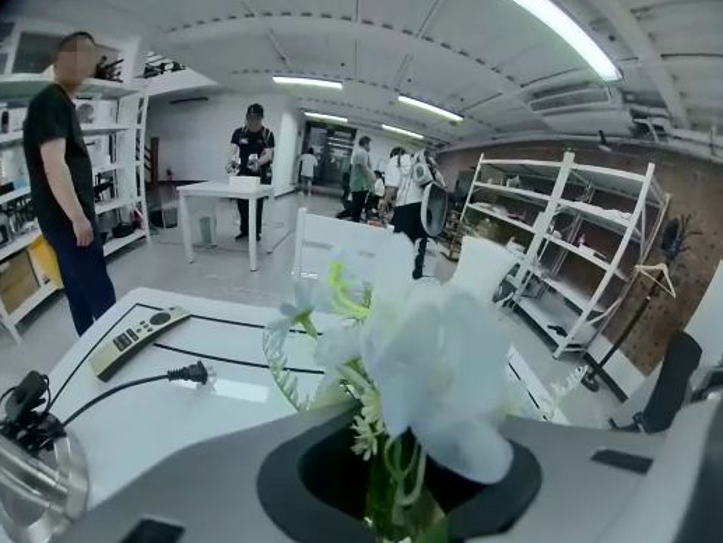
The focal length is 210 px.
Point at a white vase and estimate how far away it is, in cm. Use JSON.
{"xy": [485, 261], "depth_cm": 18.9}
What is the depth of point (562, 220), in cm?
221.8
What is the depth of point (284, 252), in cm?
237.6
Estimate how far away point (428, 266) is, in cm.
267.4
